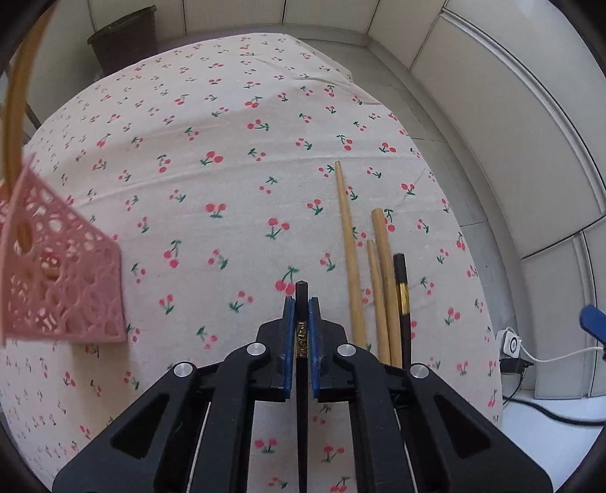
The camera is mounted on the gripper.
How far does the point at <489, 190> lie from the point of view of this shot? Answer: In this image, the depth of the point at <489, 190> is roughly 497 millimeters.
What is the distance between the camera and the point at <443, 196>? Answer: In this image, the depth of the point at <443, 196> is roughly 187 millimeters.
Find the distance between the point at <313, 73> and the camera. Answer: The point at <313, 73> sits 209 millimeters from the camera.
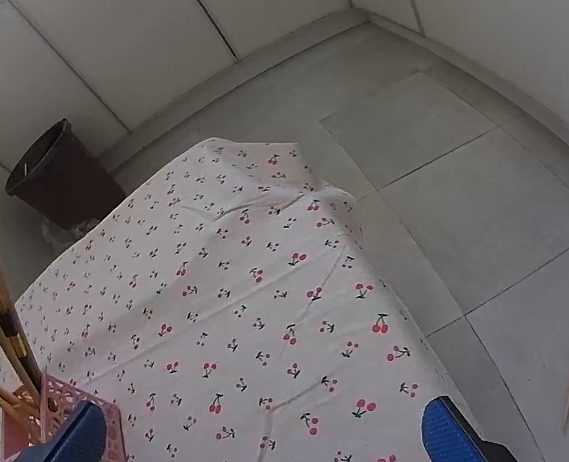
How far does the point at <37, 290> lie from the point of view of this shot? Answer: In this image, the depth of the point at <37, 290> is roughly 555 millimeters.
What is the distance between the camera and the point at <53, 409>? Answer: In this image, the depth of the point at <53, 409> is roughly 275 millimeters.
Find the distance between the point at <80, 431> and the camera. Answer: The point at <80, 431> sits 83 millimeters from the camera.
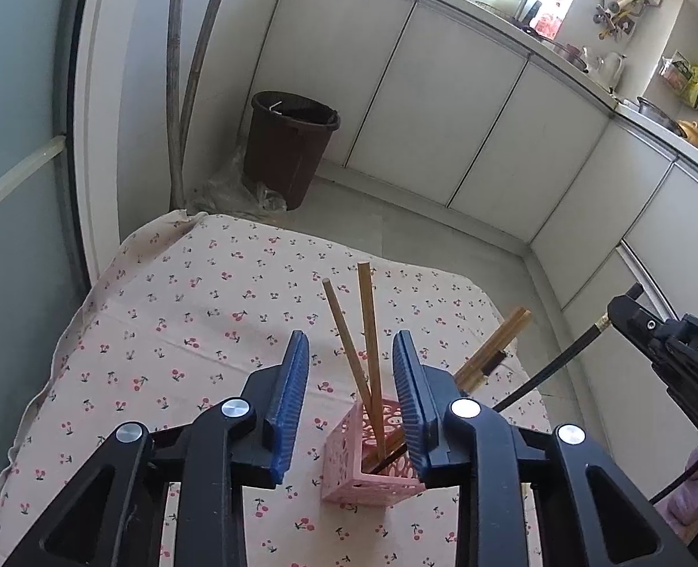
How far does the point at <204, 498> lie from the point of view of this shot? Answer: In this image, the depth of the point at <204, 498> is roughly 54 millimeters.
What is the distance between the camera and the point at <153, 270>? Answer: In this image, the depth of the point at <153, 270> is roughly 400 millimeters.
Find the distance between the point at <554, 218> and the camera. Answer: The point at <554, 218> sits 1205 millimeters from the camera.
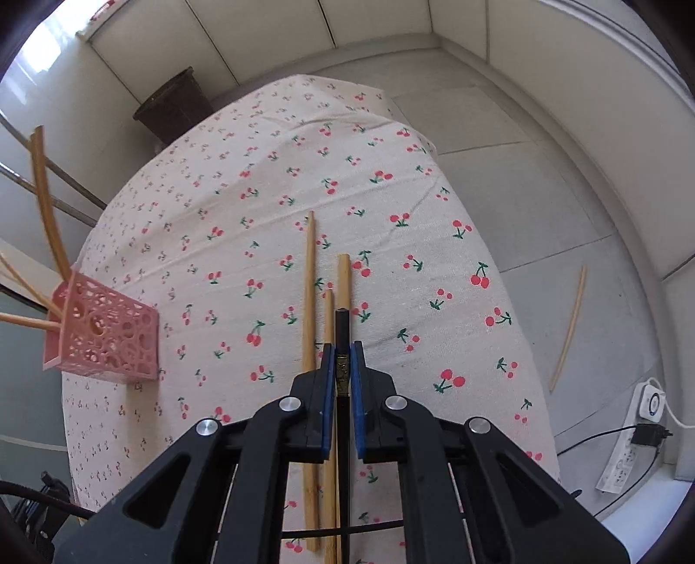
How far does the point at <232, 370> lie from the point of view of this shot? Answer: In this image, the depth of the point at <232, 370> is roughly 170 millimeters.
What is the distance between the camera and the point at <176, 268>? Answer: In this image, the depth of the point at <176, 268> is roughly 223 millimeters.
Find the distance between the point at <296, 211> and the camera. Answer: The point at <296, 211> sits 205 millimeters from the camera.
